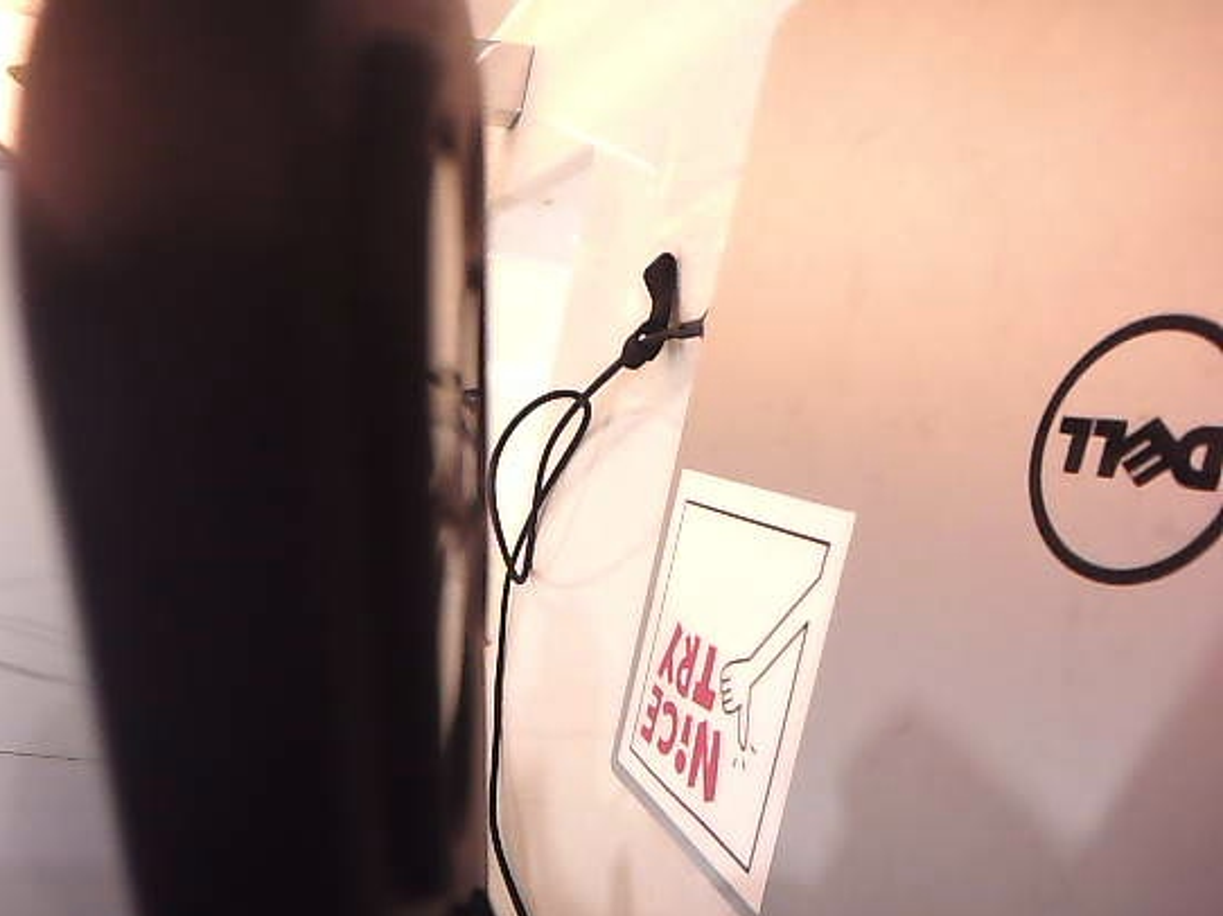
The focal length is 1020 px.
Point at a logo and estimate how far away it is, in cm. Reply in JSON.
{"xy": [1124, 479], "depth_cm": 15.3}
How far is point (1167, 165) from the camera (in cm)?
15.4
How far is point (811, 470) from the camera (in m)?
0.235
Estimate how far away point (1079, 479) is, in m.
0.161
